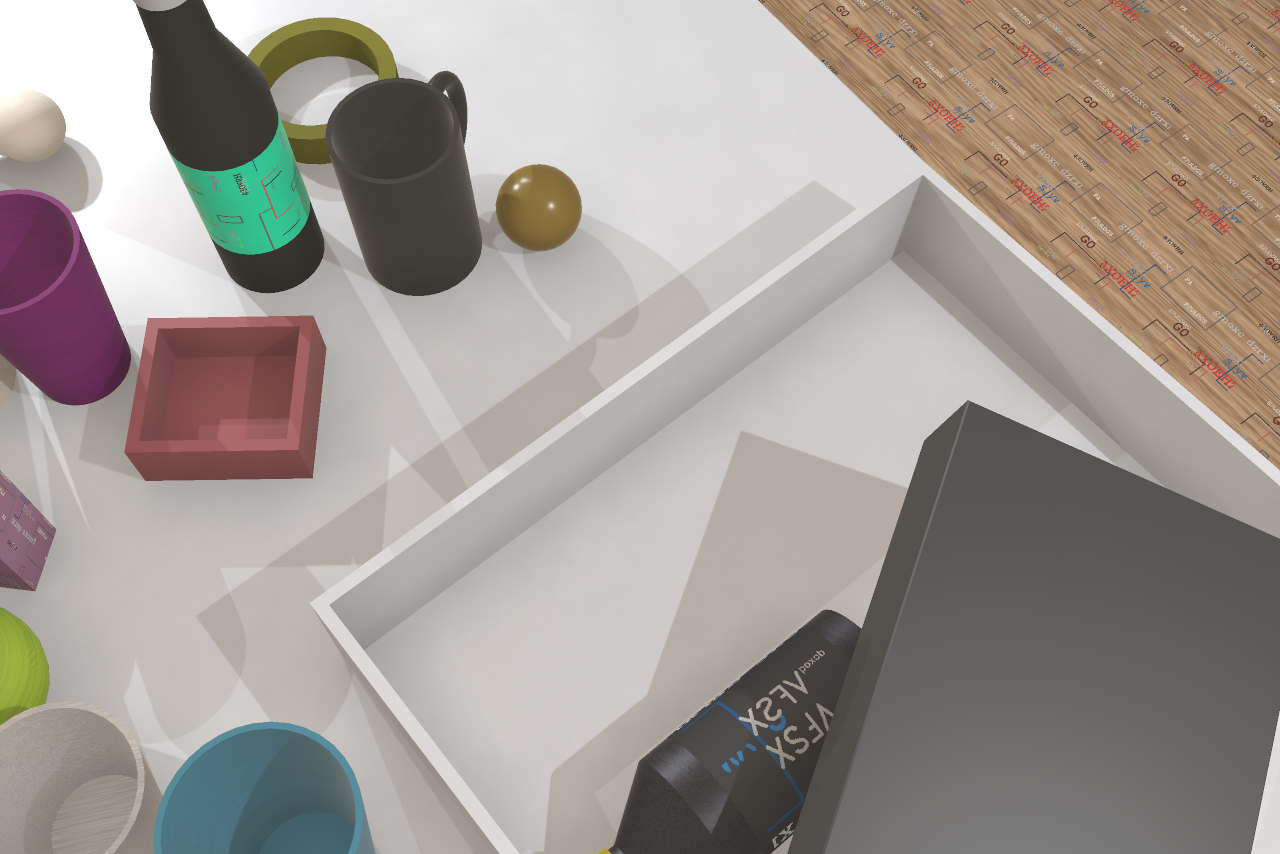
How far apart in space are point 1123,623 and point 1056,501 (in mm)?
60

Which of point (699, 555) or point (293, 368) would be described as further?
point (293, 368)

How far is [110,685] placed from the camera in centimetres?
73.4

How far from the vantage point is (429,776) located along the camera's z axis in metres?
0.710

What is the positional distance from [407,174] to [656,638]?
1.031 ft

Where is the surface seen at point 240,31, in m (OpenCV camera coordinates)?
(-0.260, -0.257, 0.936)

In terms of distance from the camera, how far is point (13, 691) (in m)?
0.677

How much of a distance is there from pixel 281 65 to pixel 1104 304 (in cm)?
121.6

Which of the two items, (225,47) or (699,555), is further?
(699,555)

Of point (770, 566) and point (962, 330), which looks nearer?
point (770, 566)

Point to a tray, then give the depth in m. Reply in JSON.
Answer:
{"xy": [227, 398], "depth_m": 0.807}

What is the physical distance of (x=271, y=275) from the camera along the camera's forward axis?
0.827 m

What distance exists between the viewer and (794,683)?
655 mm

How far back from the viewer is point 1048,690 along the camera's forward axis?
0.608 meters

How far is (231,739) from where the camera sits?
616 millimetres

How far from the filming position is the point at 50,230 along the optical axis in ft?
2.492

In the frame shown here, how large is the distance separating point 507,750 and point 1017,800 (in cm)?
25.2

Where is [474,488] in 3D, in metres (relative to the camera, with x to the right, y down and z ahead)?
(-0.080, 0.030, 0.699)

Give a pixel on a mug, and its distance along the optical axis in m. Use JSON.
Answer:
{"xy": [418, 210], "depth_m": 0.769}
